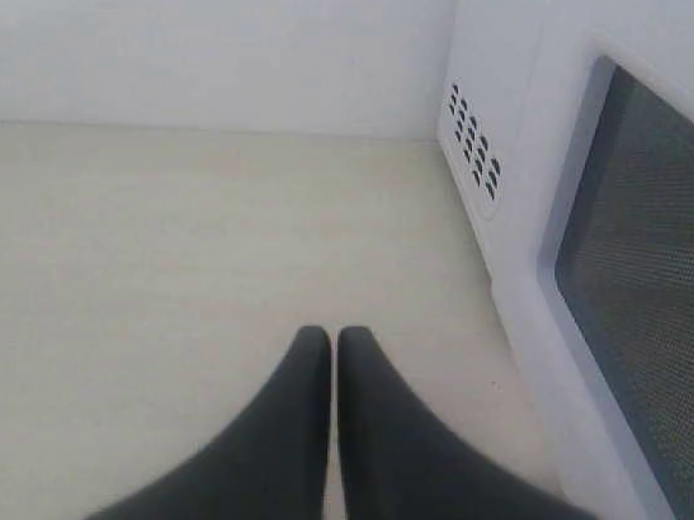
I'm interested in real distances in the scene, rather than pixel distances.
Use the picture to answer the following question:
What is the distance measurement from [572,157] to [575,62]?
52 millimetres

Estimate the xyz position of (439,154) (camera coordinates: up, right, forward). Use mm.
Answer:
(116, 102, 681)

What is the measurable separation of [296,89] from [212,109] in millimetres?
93

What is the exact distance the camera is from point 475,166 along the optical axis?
52.1 cm

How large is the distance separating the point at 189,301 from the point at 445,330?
0.180m

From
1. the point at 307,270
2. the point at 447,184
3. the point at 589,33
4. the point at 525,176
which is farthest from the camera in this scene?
the point at 447,184

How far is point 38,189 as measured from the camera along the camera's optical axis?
56.2cm

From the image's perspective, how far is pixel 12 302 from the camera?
430 mm

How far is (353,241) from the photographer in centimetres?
52.1

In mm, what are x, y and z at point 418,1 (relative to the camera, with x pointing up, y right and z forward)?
(256, 70, 612)

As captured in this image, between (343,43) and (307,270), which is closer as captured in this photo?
(307,270)

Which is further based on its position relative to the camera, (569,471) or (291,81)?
(291,81)

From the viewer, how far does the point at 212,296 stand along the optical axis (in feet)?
1.472

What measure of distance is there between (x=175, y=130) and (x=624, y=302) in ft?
1.758

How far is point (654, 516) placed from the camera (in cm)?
25.7

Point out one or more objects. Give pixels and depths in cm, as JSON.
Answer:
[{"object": "vent grille", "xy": [475, 142], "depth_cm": 52.4}]

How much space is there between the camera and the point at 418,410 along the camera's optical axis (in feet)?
0.275

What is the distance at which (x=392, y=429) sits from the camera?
78 mm
